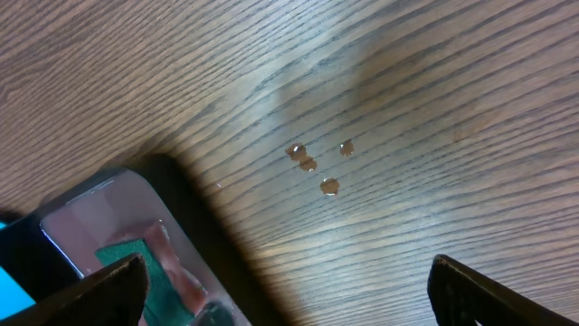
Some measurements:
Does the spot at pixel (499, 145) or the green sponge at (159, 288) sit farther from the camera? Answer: green sponge at (159, 288)
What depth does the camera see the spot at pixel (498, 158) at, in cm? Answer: 18.3
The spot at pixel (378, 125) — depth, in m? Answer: 0.188
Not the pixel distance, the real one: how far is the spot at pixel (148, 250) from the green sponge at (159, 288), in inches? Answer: 1.5
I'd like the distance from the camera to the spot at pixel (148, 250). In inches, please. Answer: 9.3
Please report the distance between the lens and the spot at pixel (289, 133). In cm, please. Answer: 20.2
